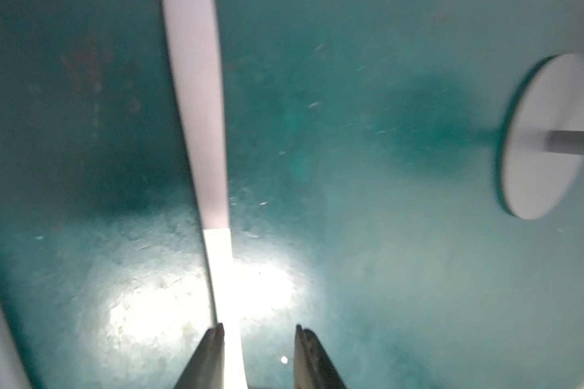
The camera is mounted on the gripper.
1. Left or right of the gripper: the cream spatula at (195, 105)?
left
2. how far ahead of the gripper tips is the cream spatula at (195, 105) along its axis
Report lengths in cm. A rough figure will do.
6 centimetres
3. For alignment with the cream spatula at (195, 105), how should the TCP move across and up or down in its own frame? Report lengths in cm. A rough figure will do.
3 centimetres to the left, 7 centimetres up
